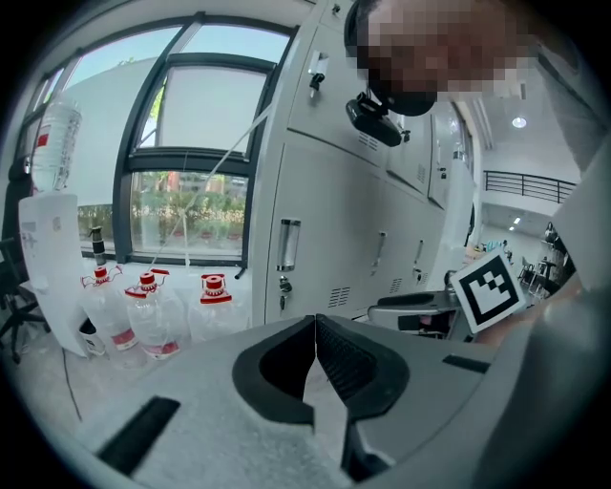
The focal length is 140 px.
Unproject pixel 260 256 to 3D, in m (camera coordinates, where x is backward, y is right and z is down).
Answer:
(-0.276, -0.097, 0.023)

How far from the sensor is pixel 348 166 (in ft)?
0.997

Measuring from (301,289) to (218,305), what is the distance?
368mm

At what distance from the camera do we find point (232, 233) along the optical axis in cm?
88.4

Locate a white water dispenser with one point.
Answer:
(48,248)

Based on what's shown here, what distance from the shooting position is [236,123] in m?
0.697

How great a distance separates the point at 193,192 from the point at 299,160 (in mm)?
861

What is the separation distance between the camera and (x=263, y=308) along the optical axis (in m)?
0.304

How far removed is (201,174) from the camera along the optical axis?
717 millimetres

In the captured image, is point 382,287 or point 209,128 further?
point 209,128

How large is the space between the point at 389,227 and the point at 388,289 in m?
0.248

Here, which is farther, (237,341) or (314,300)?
(314,300)

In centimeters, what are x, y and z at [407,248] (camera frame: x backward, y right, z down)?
(-48.9, 37.3, 1.5)

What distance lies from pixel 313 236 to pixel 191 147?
3.186 feet

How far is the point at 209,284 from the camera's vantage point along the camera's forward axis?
0.473m

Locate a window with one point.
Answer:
(191, 177)

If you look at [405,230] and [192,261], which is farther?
[192,261]

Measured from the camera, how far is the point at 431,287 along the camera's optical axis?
0.675 m

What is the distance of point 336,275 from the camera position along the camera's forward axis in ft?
1.204
